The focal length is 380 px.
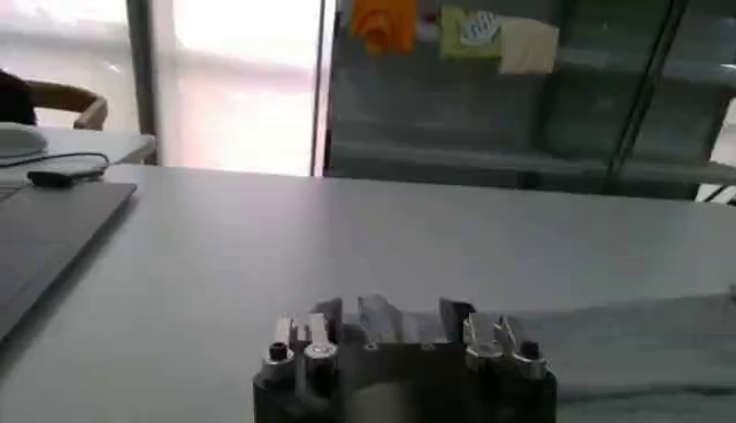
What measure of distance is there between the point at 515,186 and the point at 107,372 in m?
1.70

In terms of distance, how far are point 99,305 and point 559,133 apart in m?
1.58

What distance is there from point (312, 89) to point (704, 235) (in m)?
1.40

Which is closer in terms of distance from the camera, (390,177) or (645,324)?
(645,324)

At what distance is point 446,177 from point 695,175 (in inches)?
37.94

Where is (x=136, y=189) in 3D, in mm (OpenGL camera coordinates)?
(-279, 33, -452)

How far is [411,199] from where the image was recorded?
1.879 feet

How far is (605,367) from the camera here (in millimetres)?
272

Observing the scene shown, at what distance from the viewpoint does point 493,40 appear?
1.11m

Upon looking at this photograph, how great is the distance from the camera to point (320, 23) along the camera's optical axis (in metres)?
1.49

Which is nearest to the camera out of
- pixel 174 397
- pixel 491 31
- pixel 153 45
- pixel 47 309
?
pixel 174 397

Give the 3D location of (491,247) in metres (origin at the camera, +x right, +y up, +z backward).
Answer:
(0.145, -0.037, -0.449)

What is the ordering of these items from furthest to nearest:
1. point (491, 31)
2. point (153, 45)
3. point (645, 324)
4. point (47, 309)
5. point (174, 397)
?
point (153, 45), point (491, 31), point (645, 324), point (47, 309), point (174, 397)

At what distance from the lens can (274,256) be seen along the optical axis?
0.37 m

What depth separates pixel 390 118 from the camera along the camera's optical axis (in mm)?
1519

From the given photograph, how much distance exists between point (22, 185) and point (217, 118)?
4.260 feet

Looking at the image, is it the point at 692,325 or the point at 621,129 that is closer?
the point at 692,325

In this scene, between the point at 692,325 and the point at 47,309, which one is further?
the point at 692,325

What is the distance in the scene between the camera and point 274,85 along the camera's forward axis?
1590 millimetres

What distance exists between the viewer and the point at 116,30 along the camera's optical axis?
146.5cm

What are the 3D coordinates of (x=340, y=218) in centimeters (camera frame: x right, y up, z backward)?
(-3.5, -0.3, -47.0)

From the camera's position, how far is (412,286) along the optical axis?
345 millimetres

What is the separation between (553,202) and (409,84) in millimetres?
970
